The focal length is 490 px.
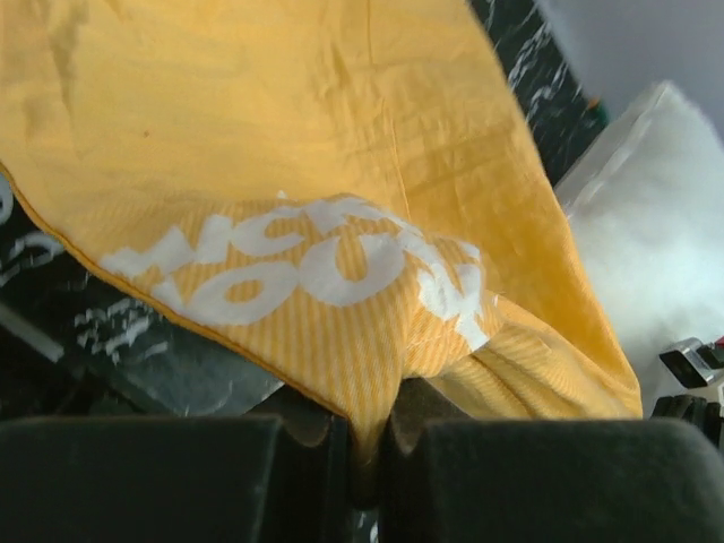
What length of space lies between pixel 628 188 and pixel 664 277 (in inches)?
3.98

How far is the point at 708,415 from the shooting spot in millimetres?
408

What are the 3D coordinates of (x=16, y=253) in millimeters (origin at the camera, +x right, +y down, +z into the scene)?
(-244, -12, 346)

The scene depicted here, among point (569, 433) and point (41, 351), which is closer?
point (569, 433)

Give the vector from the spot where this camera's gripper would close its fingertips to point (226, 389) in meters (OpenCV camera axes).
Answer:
(-0.118, 0.084, 0.278)

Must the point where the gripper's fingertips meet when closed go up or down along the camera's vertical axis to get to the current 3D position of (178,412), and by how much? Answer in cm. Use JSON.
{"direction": "down", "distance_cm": 9.7}

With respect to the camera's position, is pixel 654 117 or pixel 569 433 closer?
pixel 569 433

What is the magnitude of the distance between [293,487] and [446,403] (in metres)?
0.050

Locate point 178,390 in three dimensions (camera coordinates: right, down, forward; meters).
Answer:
(-0.152, 0.099, 0.405)

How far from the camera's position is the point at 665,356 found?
46.3cm

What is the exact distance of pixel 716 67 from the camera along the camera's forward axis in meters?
0.647

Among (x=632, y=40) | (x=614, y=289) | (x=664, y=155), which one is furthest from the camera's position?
(x=632, y=40)

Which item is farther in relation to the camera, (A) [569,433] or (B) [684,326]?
(B) [684,326]

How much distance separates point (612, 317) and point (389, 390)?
1.454ft

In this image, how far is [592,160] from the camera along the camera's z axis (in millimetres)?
562

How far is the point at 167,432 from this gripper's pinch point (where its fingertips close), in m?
0.116

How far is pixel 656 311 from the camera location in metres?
0.477

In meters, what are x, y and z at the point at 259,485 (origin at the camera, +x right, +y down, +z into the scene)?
(-0.007, 0.014, 0.031)

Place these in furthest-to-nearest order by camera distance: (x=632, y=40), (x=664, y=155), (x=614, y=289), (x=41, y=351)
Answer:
1. (x=632, y=40)
2. (x=664, y=155)
3. (x=614, y=289)
4. (x=41, y=351)

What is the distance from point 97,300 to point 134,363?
5.7 cm

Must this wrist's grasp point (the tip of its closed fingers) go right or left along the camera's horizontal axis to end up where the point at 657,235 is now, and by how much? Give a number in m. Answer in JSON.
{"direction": "right", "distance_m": 0.300}

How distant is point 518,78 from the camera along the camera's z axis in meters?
0.658

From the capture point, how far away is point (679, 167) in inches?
20.94

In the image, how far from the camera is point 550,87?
70.1 cm

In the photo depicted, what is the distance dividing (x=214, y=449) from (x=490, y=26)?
704 millimetres

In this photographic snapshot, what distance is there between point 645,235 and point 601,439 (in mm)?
529

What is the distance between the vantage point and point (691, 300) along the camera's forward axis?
492mm
